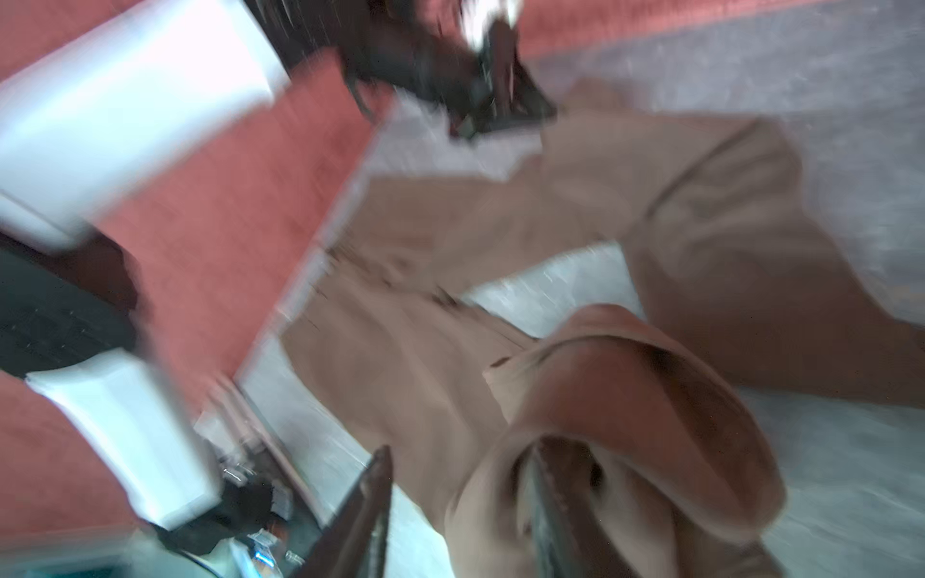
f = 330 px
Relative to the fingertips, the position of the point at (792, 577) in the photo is lower.
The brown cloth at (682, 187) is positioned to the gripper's right.
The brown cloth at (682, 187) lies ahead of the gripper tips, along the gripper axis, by 278 mm.
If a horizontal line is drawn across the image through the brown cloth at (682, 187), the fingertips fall below it.
